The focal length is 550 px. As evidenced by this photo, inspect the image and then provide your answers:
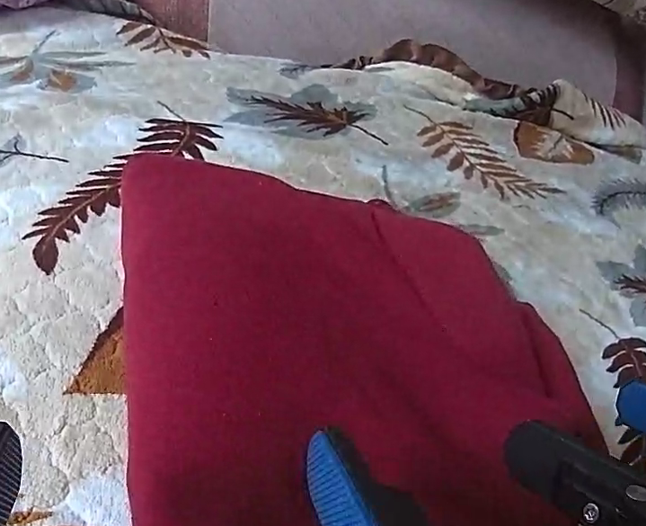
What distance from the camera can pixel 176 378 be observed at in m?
0.17

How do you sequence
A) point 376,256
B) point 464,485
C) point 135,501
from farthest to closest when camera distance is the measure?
point 376,256
point 464,485
point 135,501

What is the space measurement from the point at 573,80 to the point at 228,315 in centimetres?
74.6

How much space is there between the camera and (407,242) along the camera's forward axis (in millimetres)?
278

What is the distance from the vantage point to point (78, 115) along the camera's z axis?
403 millimetres

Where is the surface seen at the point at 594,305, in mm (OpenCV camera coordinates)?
(223, 29, 409)

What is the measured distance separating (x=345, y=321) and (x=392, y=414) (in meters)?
0.04

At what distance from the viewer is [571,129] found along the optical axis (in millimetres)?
697

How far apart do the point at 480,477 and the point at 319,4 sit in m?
0.60

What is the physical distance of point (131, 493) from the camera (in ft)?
0.48

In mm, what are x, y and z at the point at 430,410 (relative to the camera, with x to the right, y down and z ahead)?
(41, 52, 196)

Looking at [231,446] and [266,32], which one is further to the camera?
[266,32]

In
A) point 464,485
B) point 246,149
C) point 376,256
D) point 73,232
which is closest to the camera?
point 464,485

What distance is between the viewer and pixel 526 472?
0.468 ft

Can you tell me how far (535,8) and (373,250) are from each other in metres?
0.64

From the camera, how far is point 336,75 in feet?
2.04

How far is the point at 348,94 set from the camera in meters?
0.57

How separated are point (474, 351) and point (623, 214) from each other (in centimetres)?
45.1

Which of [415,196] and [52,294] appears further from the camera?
[415,196]

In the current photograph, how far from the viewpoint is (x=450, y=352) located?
0.733 ft

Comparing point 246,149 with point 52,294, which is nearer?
point 52,294

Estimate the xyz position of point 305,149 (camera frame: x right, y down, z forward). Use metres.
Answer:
(-0.012, -0.092, 0.449)
